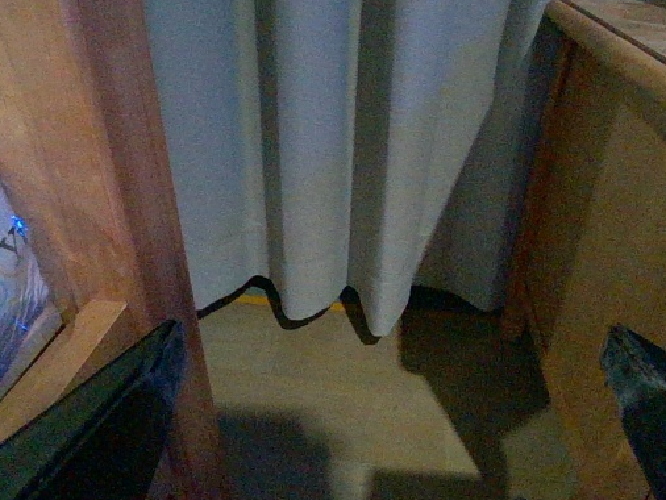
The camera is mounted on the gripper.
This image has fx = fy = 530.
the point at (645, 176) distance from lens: 16.0 inches
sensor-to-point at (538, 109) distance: 26.4 inches
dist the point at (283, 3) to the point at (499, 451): 24.5 inches
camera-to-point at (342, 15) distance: 23.6 inches
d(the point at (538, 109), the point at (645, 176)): 11.5 inches
